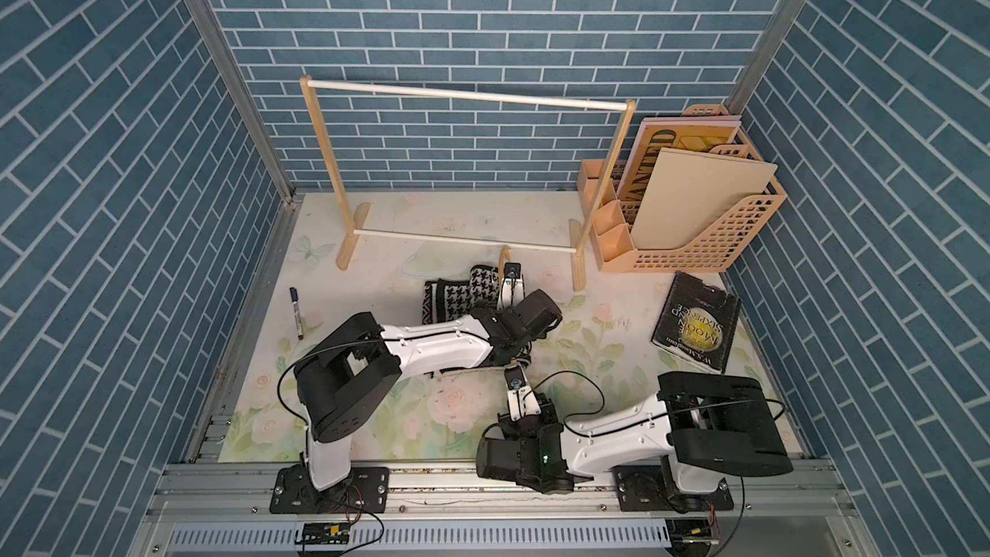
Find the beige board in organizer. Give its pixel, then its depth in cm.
(690, 186), 92.8 cm
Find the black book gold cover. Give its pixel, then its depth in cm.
(697, 320), 95.7 cm
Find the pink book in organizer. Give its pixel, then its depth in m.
(654, 134), 0.969 m
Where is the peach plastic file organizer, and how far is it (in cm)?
(692, 201), 95.4 cm
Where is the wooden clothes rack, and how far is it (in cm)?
(356, 223), 112.0 cm
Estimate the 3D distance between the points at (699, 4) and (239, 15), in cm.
96.1
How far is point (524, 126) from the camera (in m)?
1.102
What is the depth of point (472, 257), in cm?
109.1
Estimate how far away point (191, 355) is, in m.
0.851
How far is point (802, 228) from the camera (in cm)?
84.4
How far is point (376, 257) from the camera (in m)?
1.085
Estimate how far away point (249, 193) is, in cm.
107.0
